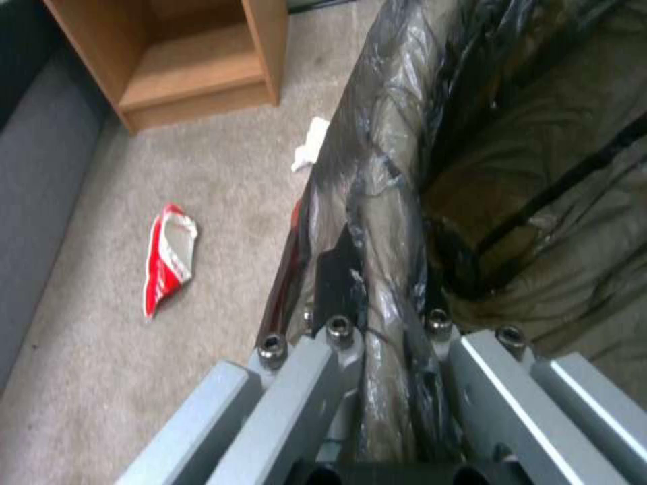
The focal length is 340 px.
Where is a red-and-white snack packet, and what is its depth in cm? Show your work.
Pixel: (174, 231)
Endpoints: (147, 259), (191, 265)
Size in the image = √((191 - 147)² + (265 - 259)²) = 44 px
Physical size ≈ 8.0 cm
Distance = focal length × physical size / size in the image = 340 × 8.0 / 44 = 61.8 cm
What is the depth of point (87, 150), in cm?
82.3
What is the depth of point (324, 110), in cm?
75.5
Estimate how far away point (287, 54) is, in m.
0.882
